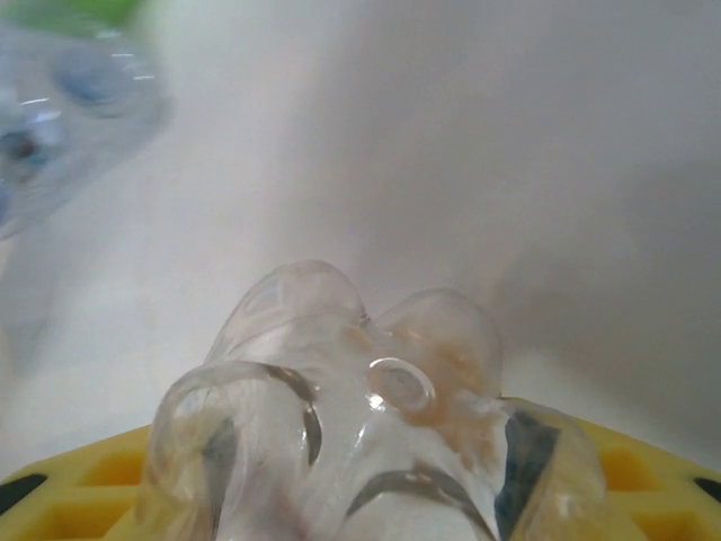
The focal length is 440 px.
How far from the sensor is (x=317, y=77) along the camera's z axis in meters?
0.14

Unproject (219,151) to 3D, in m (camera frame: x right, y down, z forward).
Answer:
(-0.052, -0.045, 0.165)

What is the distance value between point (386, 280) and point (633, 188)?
6.5cm

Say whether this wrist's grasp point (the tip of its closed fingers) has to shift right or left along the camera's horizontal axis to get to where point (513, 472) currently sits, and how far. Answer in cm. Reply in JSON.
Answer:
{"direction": "right", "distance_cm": 2.2}

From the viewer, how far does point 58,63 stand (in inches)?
5.94

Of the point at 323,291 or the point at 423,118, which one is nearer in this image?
the point at 423,118

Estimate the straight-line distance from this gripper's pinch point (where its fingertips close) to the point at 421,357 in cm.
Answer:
3.0

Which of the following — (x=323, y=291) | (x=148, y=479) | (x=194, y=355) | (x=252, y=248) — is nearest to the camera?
(x=148, y=479)

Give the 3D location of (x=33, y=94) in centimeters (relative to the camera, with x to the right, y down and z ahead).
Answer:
(-10.8, -5.9, 14.6)

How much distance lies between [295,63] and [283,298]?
76mm

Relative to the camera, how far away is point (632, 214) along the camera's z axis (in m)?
0.09

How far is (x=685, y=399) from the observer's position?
0.296 ft

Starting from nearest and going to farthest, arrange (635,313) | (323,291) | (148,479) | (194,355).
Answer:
(148,479) < (635,313) < (323,291) < (194,355)

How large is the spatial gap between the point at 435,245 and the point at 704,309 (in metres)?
0.06

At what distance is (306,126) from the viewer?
0.459 feet

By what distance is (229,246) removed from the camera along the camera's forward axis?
0.17 meters

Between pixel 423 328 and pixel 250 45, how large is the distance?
0.11 m

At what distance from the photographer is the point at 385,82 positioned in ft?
0.40

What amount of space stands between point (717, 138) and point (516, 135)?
3.8 cm

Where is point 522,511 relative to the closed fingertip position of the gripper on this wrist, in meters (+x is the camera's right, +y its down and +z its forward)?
(0.020, -0.002, -0.037)

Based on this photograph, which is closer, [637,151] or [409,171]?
[637,151]

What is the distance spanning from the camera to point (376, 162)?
0.13 metres

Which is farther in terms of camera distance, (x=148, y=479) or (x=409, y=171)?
(x=409, y=171)

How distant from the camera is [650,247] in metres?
0.09

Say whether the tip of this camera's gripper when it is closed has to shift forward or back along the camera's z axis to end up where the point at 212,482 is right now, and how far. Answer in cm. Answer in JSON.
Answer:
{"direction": "back", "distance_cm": 2.8}

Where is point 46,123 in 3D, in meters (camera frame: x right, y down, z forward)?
(-0.106, -0.050, 0.149)

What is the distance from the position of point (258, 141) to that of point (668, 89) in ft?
0.38
